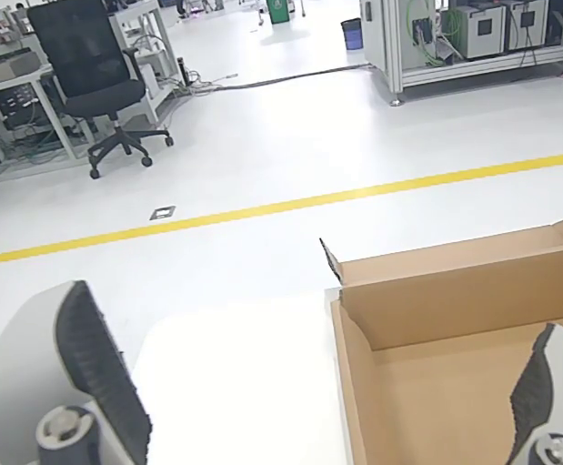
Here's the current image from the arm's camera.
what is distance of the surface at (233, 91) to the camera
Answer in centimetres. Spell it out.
Four hundred five centimetres.
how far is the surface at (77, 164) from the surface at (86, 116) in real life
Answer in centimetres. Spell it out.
Forty-five centimetres.
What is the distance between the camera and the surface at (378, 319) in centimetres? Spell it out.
Thirty-eight centimetres.
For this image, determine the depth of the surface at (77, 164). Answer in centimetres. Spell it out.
Three hundred thirty-two centimetres.
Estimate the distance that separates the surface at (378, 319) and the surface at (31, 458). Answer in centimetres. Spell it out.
Thirty-three centimetres.
